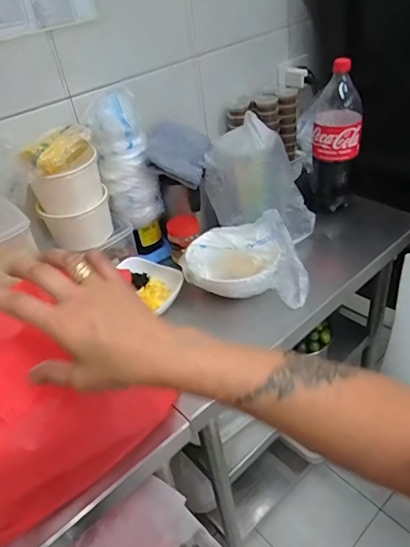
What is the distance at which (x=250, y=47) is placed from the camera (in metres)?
1.01

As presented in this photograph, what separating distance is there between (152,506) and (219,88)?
2.869 feet

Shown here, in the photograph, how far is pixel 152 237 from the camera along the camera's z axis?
90.6 centimetres

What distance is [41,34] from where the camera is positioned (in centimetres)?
71.8

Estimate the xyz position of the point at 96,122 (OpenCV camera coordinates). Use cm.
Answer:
(-19.0, -26.4, 75.8)

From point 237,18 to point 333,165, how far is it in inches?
21.53

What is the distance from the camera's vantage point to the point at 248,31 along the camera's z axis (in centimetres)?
116.2

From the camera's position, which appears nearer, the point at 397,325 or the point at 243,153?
the point at 243,153

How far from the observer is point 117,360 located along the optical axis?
0.31 metres

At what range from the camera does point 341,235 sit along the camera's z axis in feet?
3.27

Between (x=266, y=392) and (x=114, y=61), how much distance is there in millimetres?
952

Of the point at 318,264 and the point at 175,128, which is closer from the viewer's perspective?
the point at 175,128

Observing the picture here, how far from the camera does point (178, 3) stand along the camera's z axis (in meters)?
0.91

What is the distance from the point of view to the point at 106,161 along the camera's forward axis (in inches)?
31.13

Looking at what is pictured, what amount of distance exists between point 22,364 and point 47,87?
580 mm

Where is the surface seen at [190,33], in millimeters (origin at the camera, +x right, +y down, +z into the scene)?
(-31, -521, 940)

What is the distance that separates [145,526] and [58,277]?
0.47 meters

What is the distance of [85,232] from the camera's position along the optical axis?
0.78 meters

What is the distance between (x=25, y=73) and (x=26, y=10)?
9.6cm

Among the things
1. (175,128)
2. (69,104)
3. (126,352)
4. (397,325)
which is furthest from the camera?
(397,325)

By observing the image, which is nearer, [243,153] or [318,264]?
[243,153]

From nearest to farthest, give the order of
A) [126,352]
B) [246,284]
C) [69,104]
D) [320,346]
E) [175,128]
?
1. [126,352]
2. [246,284]
3. [69,104]
4. [175,128]
5. [320,346]

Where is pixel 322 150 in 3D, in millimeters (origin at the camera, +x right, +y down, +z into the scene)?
(246, -258, 901)
